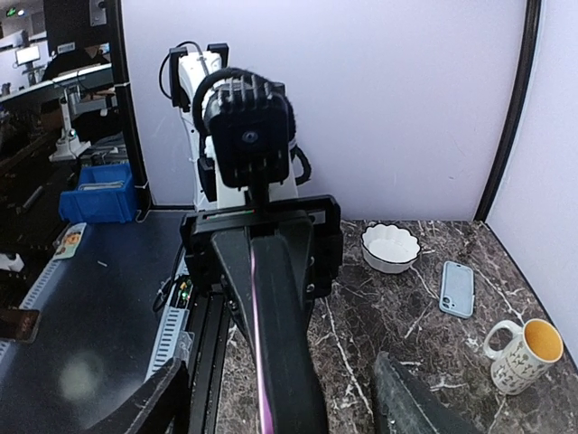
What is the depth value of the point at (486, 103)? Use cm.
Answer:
about 66.3 centimeters
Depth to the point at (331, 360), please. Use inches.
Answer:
about 18.8 inches
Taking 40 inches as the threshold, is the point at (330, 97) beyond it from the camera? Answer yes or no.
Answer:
no
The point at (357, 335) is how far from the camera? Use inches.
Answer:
about 20.3 inches
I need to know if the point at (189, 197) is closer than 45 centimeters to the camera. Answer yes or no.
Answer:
no
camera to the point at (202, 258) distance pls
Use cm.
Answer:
about 19.3 centimeters
